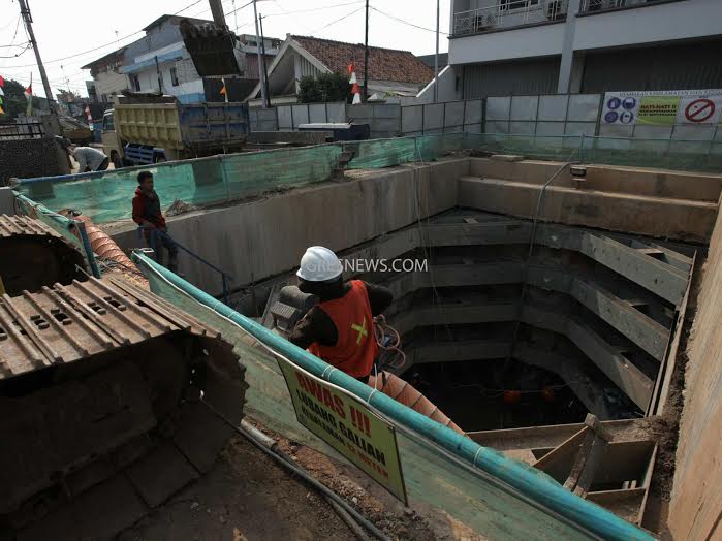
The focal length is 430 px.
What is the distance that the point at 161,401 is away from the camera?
108 inches

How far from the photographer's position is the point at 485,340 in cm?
1223

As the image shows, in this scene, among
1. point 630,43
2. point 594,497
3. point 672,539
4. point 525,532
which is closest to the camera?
point 525,532

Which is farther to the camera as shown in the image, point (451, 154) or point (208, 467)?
point (451, 154)

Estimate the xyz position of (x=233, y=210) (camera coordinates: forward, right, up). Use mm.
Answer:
(7479, -2205, 1050)

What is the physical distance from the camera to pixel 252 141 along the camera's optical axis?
55.9 feet

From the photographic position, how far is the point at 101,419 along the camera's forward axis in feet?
7.75

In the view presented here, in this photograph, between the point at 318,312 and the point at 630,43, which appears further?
the point at 630,43

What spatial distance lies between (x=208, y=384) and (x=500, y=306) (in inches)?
398

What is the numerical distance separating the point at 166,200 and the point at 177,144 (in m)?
5.38

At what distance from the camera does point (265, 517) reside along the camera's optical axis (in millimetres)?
2468

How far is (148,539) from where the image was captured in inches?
92.4

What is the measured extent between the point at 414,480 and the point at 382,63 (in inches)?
1264

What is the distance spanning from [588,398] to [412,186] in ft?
21.9

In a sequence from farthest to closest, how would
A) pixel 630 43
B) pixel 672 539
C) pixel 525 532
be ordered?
1. pixel 630 43
2. pixel 672 539
3. pixel 525 532

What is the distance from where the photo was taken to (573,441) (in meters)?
4.02

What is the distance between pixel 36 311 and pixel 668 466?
523cm

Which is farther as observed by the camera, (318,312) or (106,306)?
(318,312)

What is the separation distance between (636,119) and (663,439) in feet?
46.3

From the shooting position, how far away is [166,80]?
136ft

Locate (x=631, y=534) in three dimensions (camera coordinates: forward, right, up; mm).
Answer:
(1200, 759, -740)

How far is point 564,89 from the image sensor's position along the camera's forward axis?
18.4m

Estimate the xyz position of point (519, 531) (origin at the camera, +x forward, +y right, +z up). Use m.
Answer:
(1.73, 0.64, -1.05)
